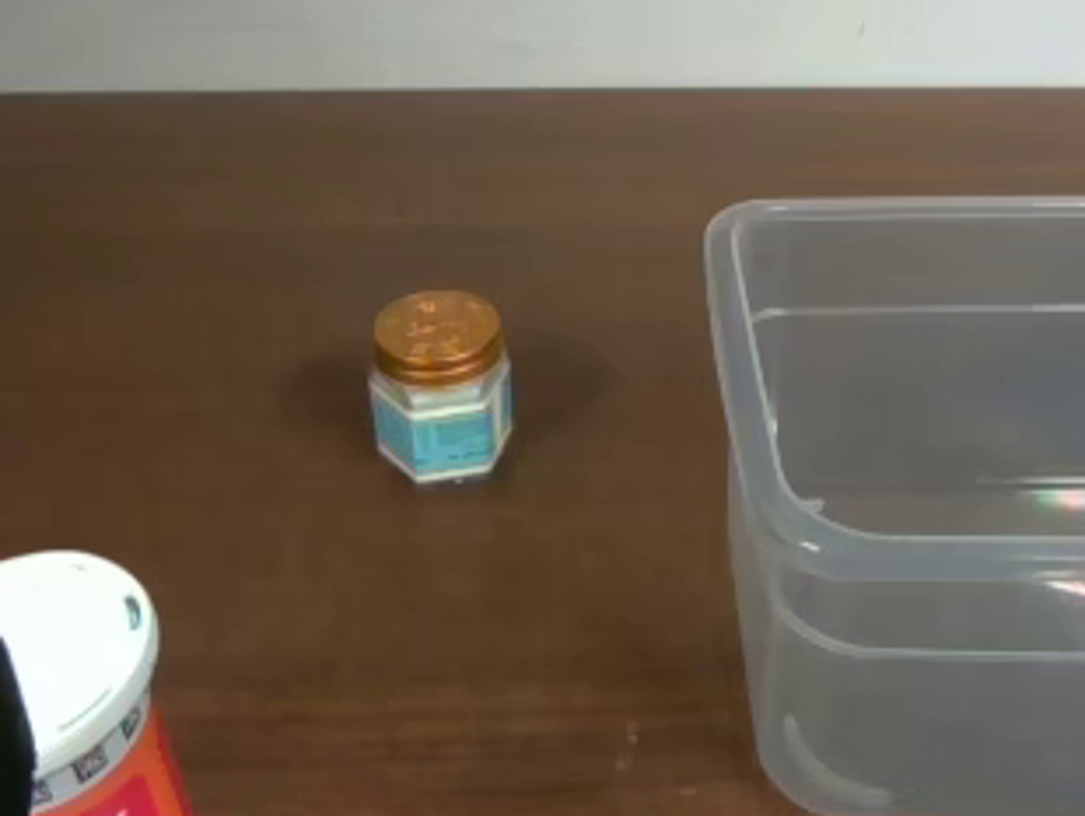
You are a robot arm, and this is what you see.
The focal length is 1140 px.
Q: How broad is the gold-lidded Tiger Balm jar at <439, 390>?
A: That'd be about 1.6 in.
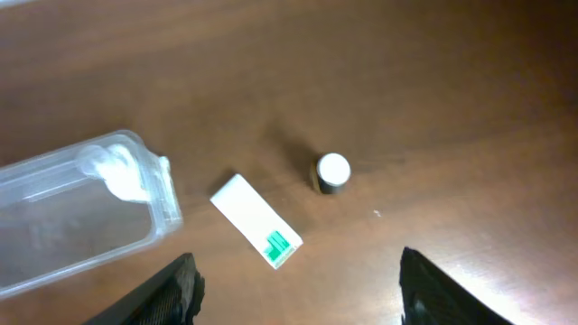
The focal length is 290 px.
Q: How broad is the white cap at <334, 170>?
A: That'd be about 1.4 in.
